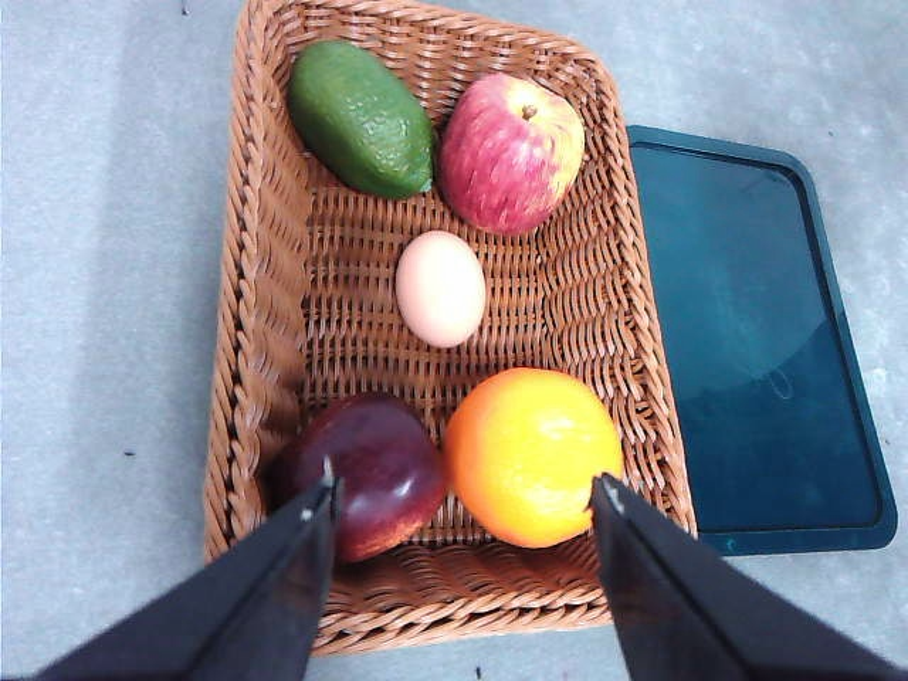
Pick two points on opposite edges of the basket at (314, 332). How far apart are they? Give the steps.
Physical span ~ 20.0 cm
Edges: (223, 280), (646, 255)
Span in the image = sqrt((646 - 223)**2 + (280 - 255)**2) = 424 px
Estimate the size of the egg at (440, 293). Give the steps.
Physical span ~ 5.6 cm
Edges: (440, 231), (440, 346)
Span in the image = 346 - 231 = 115 px
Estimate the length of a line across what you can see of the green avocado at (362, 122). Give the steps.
Physical span ~ 5.5 cm
Edges: (325, 163), (401, 81)
Span in the image = sqrt((401 - 325)**2 + (163 - 81)**2) = 112 px
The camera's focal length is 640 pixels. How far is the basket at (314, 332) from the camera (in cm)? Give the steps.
Depth = focal length * physical span / span in the image = 640 * 20.0 / 424 = 30.2 cm
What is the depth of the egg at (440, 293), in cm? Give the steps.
Depth = focal length * physical span / span in the image = 640 * 5.6 / 115 = 31.2 cm
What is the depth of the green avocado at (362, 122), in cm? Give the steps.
Depth = focal length * physical span / span in the image = 640 * 5.5 / 112 = 31.4 cm
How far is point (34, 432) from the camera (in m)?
0.271
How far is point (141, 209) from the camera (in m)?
0.317
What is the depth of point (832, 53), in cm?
54.4
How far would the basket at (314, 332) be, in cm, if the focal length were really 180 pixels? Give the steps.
Depth = focal length * physical span / span in the image = 180 * 20.0 / 424 = 8.5 cm
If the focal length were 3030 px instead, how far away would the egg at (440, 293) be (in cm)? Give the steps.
Depth = focal length * physical span / span in the image = 3030 * 5.6 / 115 = 147.5 cm
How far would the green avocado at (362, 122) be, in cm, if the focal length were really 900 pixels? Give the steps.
Depth = focal length * physical span / span in the image = 900 * 5.5 / 112 = 44.2 cm
